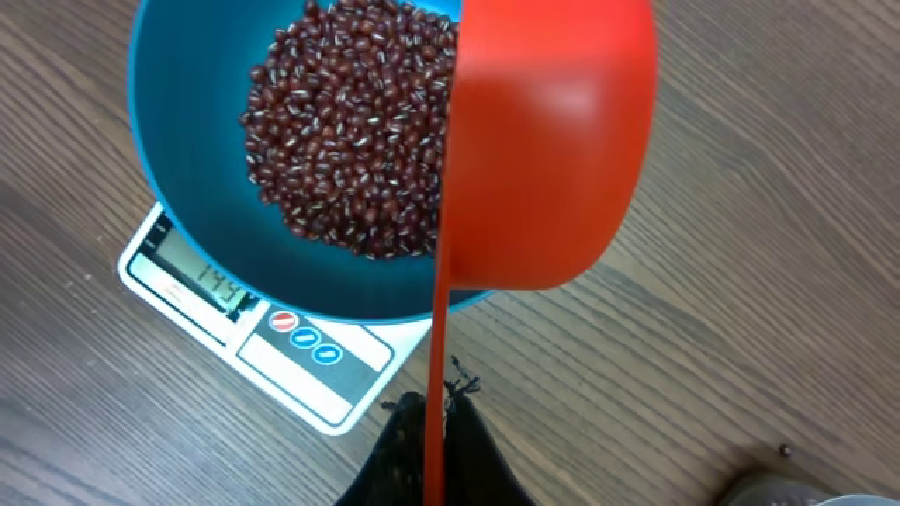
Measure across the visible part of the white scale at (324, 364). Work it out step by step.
Actual size ≈ 15.4 cm
Edges: (118, 266), (387, 380)
Apparent size = √((387 - 118)² + (380 - 266)²) = 292 px
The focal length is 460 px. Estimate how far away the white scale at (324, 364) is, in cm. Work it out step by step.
Distance from the camera = focal length × actual size / apparent size = 460 × 15.4 / 292 = 24.3 cm
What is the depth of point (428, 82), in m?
0.201
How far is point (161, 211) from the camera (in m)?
0.234
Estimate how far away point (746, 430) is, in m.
0.266
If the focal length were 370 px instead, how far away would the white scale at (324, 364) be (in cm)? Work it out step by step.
Distance from the camera = focal length × actual size / apparent size = 370 × 15.4 / 292 = 19.5 cm
